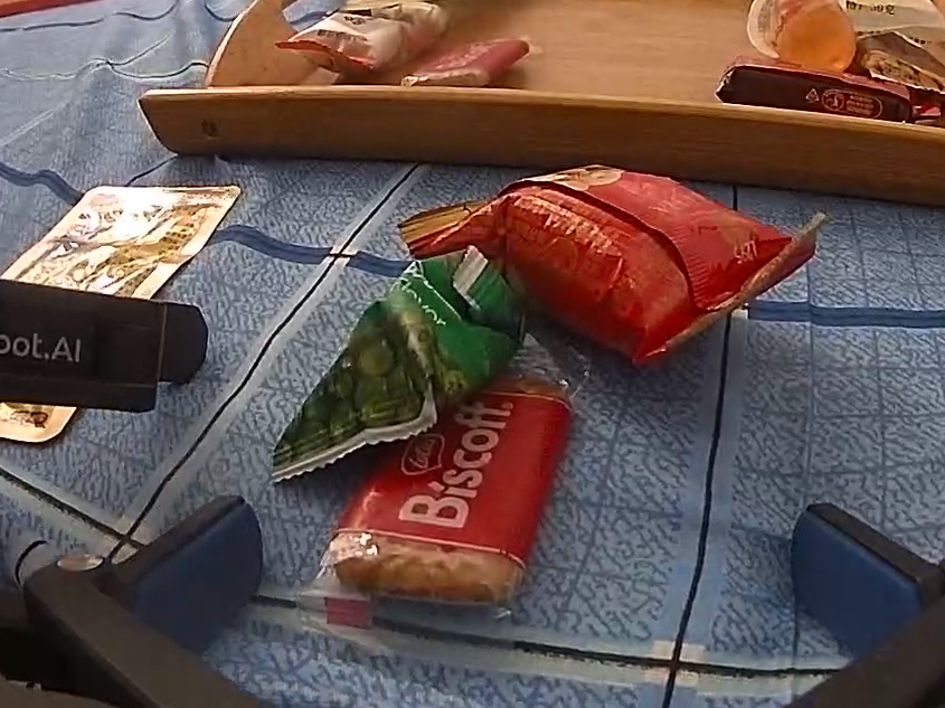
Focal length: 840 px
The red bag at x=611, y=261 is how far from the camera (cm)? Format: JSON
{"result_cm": 17.6}
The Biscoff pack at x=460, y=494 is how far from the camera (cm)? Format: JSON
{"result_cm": 14.8}
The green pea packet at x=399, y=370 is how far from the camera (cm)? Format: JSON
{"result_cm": 15.8}
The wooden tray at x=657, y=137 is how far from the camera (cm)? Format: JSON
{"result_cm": 26.4}
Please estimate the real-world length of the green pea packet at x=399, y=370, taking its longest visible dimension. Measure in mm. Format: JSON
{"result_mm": 65}
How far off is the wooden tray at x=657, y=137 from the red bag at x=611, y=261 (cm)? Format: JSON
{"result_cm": 10.2}
